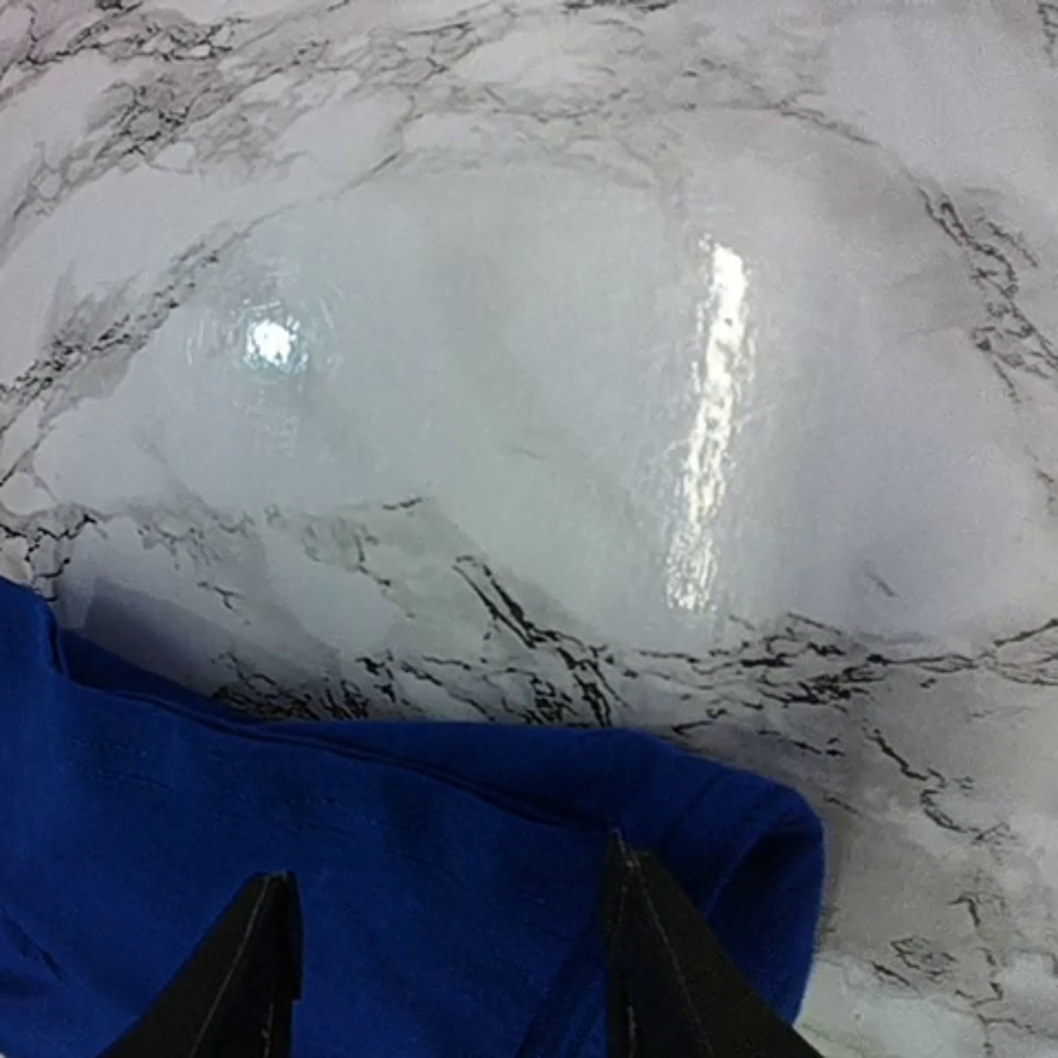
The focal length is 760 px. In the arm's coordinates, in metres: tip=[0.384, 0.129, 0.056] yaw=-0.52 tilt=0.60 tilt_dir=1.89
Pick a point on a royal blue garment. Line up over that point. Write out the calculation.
Royal blue garment: pixel (40, 816)
Spot straight below the gripper: (498, 837)
Gap right in the picture ~ -0.110 m
Gap up in the picture ~ -0.021 m (measured in the arm's xy plane; from this camera angle, the point appears above the landing spot)
Picture right, in the arm's axes = (cos(yaw), sin(yaw)) = (cos(-0.52), sin(-0.52)) = (0.868, -0.497)
Picture up, in the arm's axes = (-sin(yaw), cos(yaw)) = (0.497, 0.868)
Move = gap right * picture right + gap up * picture up = -0.110 * (0.868, -0.497) + (-0.021) * (0.497, 0.868) = (-0.106, 0.036) m
Goal = tip + move = (0.384, 0.129) + (-0.106, 0.036) = (0.278, 0.165) m
Distance to move = sqrt((-0.106)**2 + 0.036**2) = 0.112 m
Lined up already (within 0.02 m)? 0.112 >= 0.02, so no
